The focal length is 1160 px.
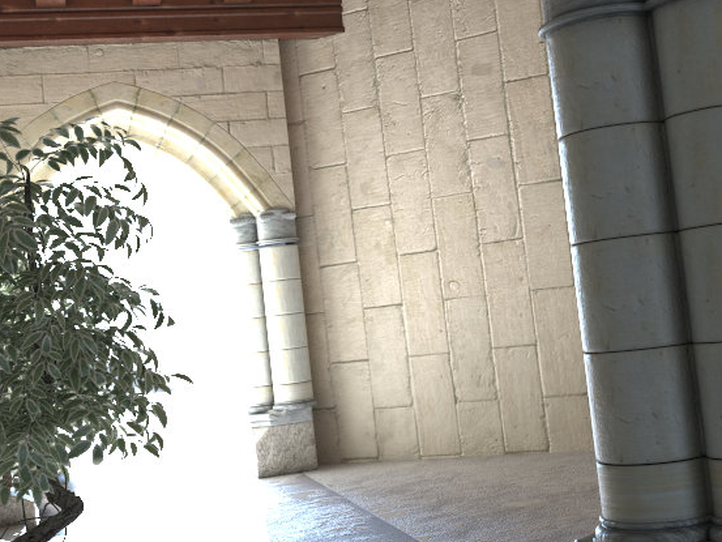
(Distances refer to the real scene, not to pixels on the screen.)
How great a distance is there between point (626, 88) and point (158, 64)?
5871mm

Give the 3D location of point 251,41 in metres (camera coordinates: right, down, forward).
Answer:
(-0.74, -1.57, 7.95)

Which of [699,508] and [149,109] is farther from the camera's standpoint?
[149,109]

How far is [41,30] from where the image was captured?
7.53 m

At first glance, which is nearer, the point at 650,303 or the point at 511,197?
the point at 650,303

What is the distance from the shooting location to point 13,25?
295 inches

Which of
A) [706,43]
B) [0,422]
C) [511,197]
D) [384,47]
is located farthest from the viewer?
[384,47]

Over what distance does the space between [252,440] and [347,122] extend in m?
2.24

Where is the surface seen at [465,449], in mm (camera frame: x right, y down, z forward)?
(682, 1165, 7540)

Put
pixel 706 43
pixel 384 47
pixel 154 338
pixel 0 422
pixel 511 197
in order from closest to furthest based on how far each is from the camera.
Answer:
pixel 706 43, pixel 0 422, pixel 511 197, pixel 384 47, pixel 154 338

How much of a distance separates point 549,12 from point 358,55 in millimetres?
5563

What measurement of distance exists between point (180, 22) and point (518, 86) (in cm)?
227

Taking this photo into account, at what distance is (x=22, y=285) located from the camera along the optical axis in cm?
316

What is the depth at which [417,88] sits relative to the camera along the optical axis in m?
7.68

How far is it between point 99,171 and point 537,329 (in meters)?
4.08

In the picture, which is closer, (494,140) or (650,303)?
(650,303)

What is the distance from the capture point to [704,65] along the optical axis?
223cm

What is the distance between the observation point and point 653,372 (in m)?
2.31

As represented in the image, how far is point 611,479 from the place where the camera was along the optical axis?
2.37 meters

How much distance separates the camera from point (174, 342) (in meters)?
9.55

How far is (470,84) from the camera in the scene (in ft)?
24.5

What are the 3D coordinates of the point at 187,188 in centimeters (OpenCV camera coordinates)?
(-141, -68, 966)

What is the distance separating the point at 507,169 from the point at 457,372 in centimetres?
137
